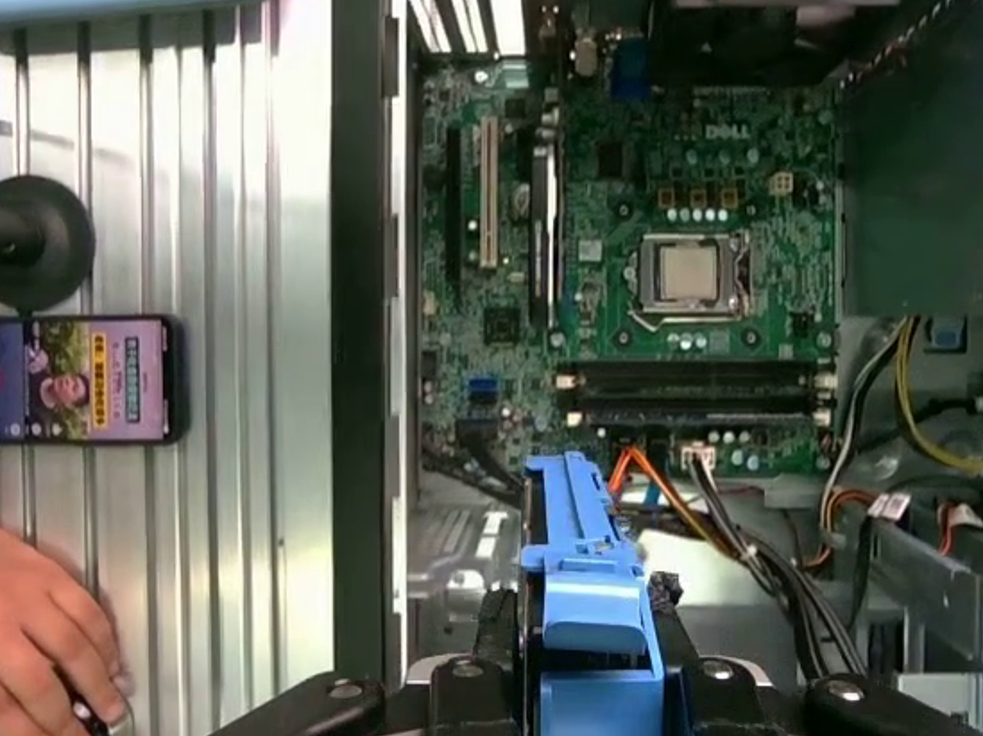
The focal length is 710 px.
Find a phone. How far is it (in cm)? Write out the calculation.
Position in the image: (67, 380)
Edges: (75, 317), (75, 443)
Apparent span = 443 - 317 = 126 px
Actual span ≈ 7.7 cm
Depth = focal length * actual span / apparent span = 710 * 7.7 / 126 = 43.4 cm
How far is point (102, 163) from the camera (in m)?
0.44
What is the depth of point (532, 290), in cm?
35.0
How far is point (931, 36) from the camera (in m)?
0.32
